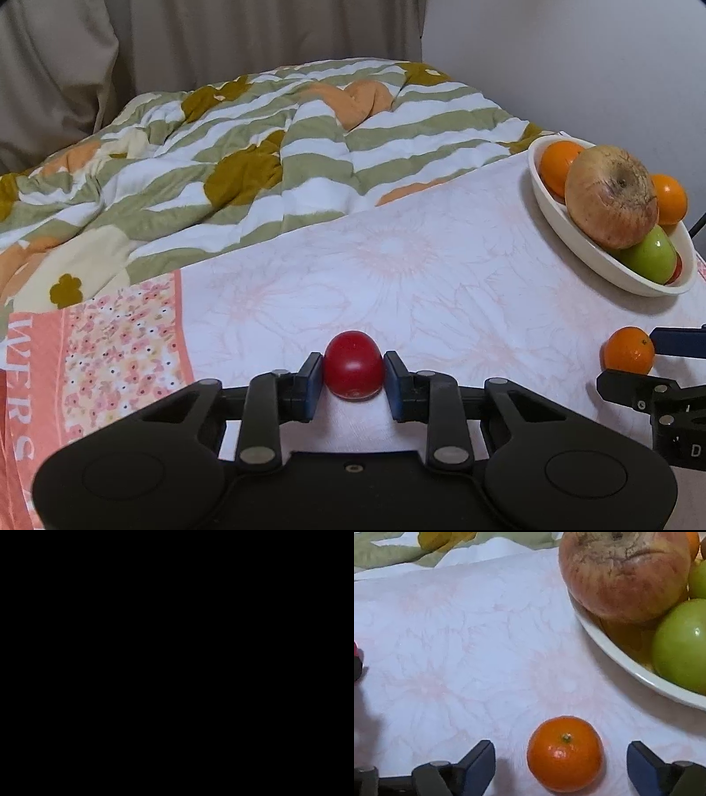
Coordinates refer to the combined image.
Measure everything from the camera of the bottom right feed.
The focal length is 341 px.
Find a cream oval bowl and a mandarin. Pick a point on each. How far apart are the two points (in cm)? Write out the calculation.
Cream oval bowl: at (700, 701), depth ≈ 15.3 cm
Mandarin: at (564, 754), depth ≈ 13.0 cm
Gap in the image plane ≈ 6.8 cm
Depth gap = 15.3 − 13.0 = 2.3 cm
Straight-line distance = √(gap in the image plane² + depth gap²) = √(6.8² + 2.3²) = 7.2 cm
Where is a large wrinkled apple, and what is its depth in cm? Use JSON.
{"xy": [622, 558], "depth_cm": 14.8}
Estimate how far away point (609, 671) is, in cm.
20.6
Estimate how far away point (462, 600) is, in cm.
24.6
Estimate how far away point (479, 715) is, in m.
0.19
